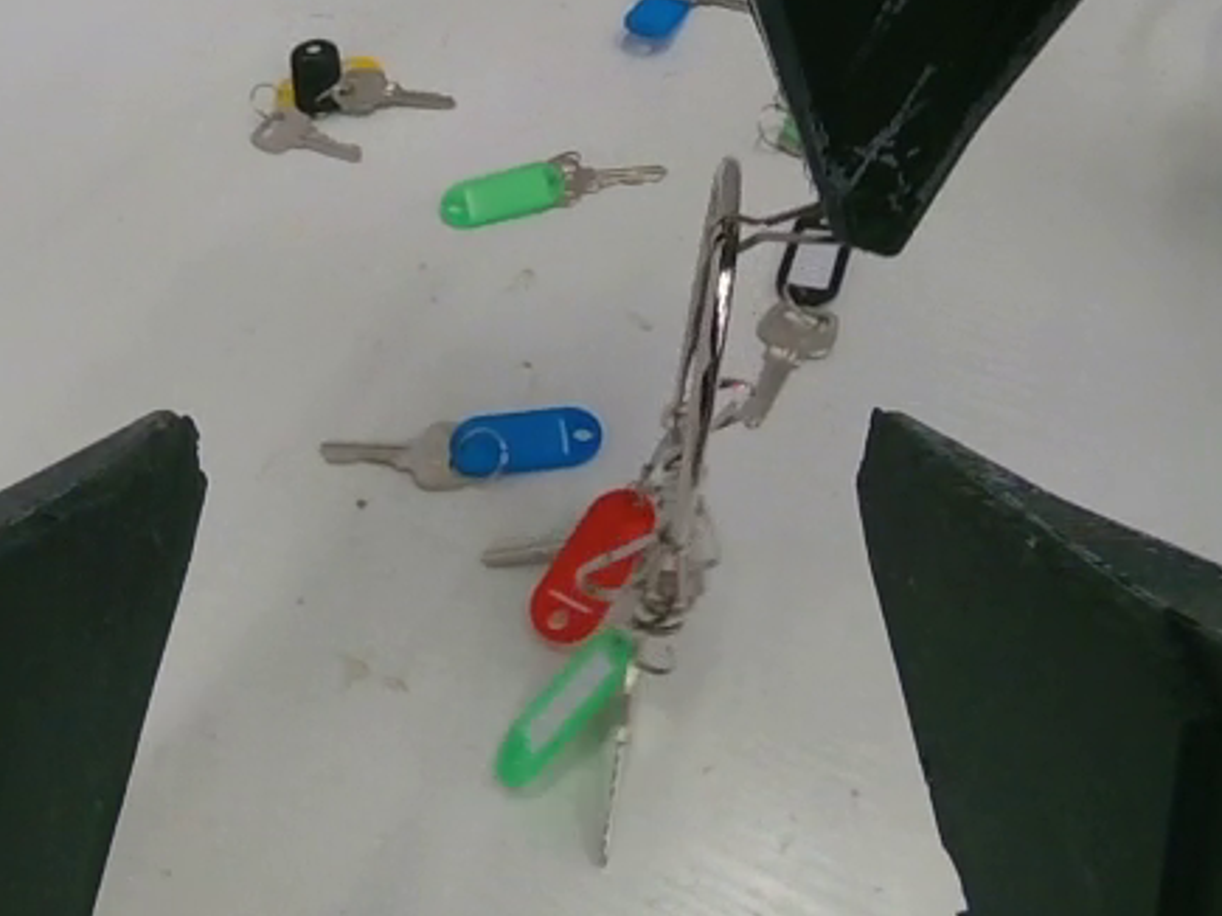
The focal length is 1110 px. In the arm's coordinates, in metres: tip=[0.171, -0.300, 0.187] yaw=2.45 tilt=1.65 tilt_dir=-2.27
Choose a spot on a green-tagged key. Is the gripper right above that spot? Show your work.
Green-tagged key: pixel (591, 678)
Where the gripper would land: (594, 849)
Error right in the picture ≈ 0.001 m
Error up in the picture ≈ 0.036 m
Picture right, in the arm's axes = (cos(yaw), sin(yaw)) = (cos(2.45), sin(2.45)) = (-0.770, 0.638)
Picture up, in the arm's axes = (-sin(yaw), cos(yaw)) = (-0.638, -0.770)
Move = error right × picture right + error up × picture up = 0.001 × (-0.770, 0.638) + 0.036 × (-0.638, -0.770) = (-0.024, -0.027) m
Goal = tip + move = (0.171, -0.300) + (-0.024, -0.027) = (0.147, -0.327) m
Distance to move = √((-0.024)² + (-0.027)²) = 0.036 m
Lined up (within 0.02 m)? 0.036 ≥ 0.02, so no
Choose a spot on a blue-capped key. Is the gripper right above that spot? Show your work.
Blue-capped key: pixel (535, 439)
Where the gripper would land: (594, 849)
Error right in the picture ≈ -0.015 m
Error up in the picture ≈ 0.120 m
Picture right, in the arm's axes = (cos(yaw), sin(yaw)) = (cos(2.45), sin(2.45)) = (-0.770, 0.638)
Picture up, in the arm's axes = (-sin(yaw), cos(yaw)) = (-0.638, -0.770)
Move = error right × picture right + error up × picture up = -0.015 × (-0.770, 0.638) + 0.120 × (-0.638, -0.770) = (-0.065, -0.102) m
Goal = tip + move = (0.171, -0.300) + (-0.065, -0.102) = (0.106, -0.402) m
Distance to move = √((-0.065)² + (-0.102)²) = 0.121 m
Lined up (within 0.02 m)? 0.121 ≥ 0.02, so no
